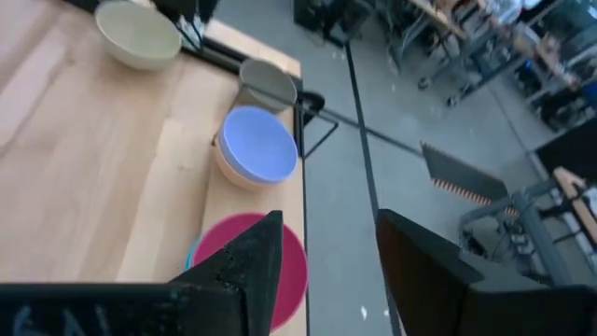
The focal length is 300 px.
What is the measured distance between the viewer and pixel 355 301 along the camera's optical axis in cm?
164.0

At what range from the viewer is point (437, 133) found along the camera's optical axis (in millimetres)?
3221

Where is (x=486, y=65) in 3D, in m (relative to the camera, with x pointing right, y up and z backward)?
(2.484, 1.381, -3.976)

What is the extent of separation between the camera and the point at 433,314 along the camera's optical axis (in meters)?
0.070

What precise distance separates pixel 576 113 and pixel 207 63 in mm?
6555

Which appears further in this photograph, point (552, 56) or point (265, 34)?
point (552, 56)

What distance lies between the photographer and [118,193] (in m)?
0.489

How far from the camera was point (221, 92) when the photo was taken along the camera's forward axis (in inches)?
28.38

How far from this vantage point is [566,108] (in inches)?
202.85

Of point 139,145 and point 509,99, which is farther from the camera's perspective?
point 509,99

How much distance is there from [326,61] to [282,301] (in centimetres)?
269.6

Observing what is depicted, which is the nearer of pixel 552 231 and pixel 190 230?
pixel 190 230

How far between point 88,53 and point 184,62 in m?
0.189

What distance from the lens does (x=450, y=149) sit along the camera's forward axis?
318.5 cm

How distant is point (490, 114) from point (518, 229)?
8.603 feet

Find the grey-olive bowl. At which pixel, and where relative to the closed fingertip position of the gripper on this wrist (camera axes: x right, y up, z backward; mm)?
(268, 83), offset (-89, 233, -641)

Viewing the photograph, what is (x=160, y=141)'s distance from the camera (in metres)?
0.576

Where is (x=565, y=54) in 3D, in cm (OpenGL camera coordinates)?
(436.6, 188.8, -490.4)
